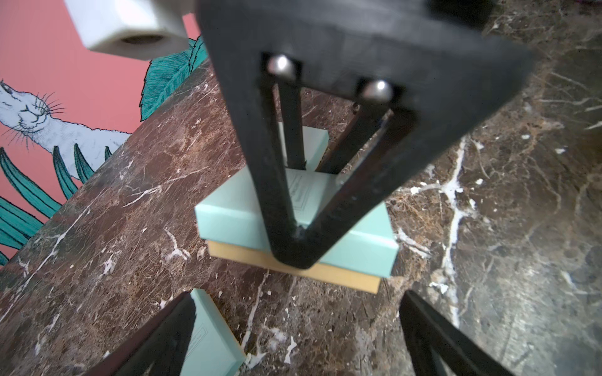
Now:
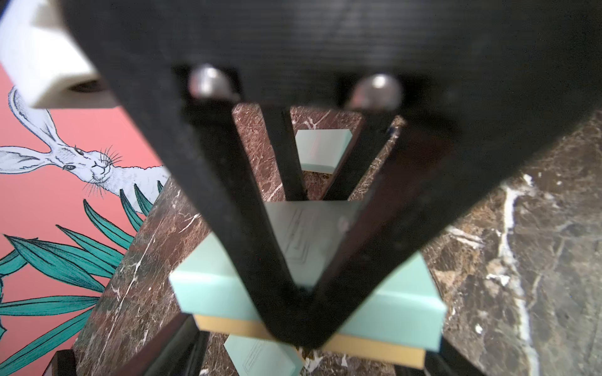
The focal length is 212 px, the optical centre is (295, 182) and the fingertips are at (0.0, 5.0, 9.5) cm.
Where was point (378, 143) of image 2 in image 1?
[371, 129]
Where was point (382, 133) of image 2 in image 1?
[375, 123]
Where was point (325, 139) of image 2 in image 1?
[308, 133]
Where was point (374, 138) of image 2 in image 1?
[367, 126]
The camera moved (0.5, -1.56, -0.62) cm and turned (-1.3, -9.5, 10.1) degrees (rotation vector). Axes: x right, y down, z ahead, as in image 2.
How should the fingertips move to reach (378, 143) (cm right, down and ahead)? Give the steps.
Match in image 1: (371, 129)
Lens distortion: small
Without the rotation = (371, 129) rotated by (1.3, 9.5, -10.1) degrees = (402, 103)
Parallax in y = 103 - 143 = -40 px
Pixels from centre = 103 - 182 = -79 px
Depth = (focal length * move down - pixels from centre * move ahead) / parallax = (212 * (-1.56) - (-79) * (-0.62)) / (-40) = (-330.72 - 48.98) / (-40) = -379.7 / (-40) = 9.5 cm
Right of the camera = (x - centre x) * depth / focal length = (378 - 295) * 9.5 / 212 = 3.7 cm
Down from the camera = (y - centre y) * depth / focal length = (143 - 182) * 9.5 / 212 = -1.7 cm
From the fingertips = (right, down, depth) - fingertips = (3.7, -1.7, 9.5) - (0.0, 5.0, 9.5) = (3.7, -6.7, 0.0) cm
Would closing now pinch that exact spot? no
